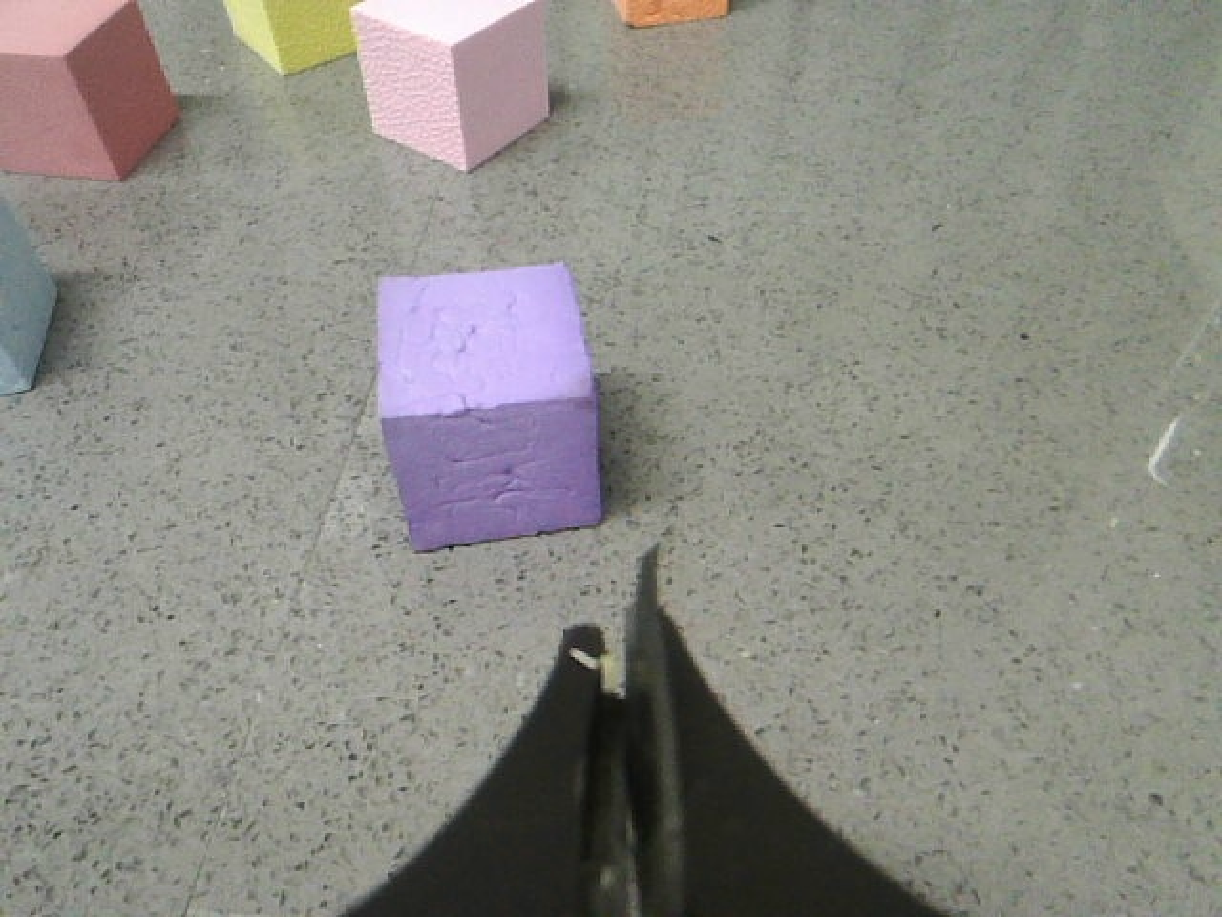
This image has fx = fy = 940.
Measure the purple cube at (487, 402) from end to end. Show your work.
True size: about 8.1 cm
Endpoints: (476, 273), (500, 537)
Apparent size = sqrt((500 - 476)^2 + (537 - 273)^2) = 265 px
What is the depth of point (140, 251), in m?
0.398
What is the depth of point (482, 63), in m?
0.409
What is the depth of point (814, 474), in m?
0.309
